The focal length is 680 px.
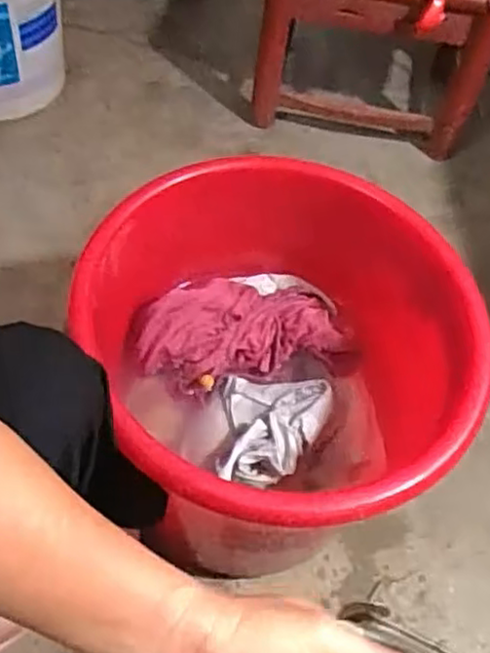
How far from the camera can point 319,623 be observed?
1.201ft

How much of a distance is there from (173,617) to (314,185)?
462 mm

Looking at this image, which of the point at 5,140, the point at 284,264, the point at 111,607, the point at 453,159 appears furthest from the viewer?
the point at 453,159

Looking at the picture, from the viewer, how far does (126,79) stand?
4.406 feet

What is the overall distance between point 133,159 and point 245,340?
0.55 metres

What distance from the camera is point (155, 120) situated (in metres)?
1.18

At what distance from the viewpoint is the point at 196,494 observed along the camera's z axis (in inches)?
19.60

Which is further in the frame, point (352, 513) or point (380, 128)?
point (380, 128)

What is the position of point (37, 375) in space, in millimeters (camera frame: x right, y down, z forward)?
(-142, 34, 460)

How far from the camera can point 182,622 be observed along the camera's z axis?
0.36 m

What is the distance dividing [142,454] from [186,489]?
0.04m

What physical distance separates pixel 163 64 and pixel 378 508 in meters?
1.08

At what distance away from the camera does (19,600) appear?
0.35 metres

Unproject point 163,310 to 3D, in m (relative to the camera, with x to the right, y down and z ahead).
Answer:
(-0.085, -0.017, 0.702)

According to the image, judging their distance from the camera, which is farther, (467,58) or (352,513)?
(467,58)

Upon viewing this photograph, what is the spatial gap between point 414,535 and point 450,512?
0.06 m

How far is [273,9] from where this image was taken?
1061 millimetres

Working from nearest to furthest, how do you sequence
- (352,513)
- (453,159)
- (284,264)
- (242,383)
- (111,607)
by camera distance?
1. (111,607)
2. (352,513)
3. (242,383)
4. (284,264)
5. (453,159)

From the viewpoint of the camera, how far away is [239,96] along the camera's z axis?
127.8cm

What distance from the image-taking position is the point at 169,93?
1.23 metres

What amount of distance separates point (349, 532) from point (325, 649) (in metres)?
0.49

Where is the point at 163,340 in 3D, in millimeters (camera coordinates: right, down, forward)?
(-87, 14, 713)
